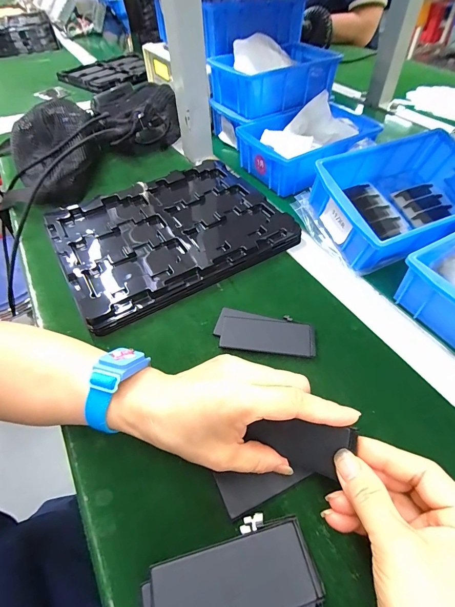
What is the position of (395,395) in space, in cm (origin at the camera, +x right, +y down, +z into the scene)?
(15.2, 8.3, 28.0)

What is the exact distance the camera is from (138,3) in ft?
3.661

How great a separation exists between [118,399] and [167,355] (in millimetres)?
90

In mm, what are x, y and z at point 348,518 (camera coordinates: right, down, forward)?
(75, 133, 191)

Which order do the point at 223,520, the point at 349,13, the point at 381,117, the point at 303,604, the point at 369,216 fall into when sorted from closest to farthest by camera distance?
the point at 303,604 → the point at 223,520 → the point at 369,216 → the point at 381,117 → the point at 349,13

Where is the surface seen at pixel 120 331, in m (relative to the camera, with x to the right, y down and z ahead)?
(-0.114, 0.030, 0.330)

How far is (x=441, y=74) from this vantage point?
2.429ft

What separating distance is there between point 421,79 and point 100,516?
1.027 meters

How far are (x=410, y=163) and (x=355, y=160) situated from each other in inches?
4.78

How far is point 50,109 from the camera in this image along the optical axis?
47.5 cm

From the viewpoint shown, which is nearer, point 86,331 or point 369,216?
point 86,331

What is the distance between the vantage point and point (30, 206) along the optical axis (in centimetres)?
42.6

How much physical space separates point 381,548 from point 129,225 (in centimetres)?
40.7

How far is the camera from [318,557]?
21.0 centimetres

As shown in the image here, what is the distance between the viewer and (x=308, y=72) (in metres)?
0.505

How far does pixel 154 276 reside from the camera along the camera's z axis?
1.171 feet

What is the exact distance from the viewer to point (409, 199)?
418 millimetres

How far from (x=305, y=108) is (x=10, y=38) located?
117.8 cm

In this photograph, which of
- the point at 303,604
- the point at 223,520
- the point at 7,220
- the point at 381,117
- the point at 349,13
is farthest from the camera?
the point at 349,13

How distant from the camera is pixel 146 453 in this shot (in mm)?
248

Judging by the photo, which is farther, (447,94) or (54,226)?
(447,94)

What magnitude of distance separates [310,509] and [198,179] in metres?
0.451

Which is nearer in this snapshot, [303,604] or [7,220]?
[303,604]
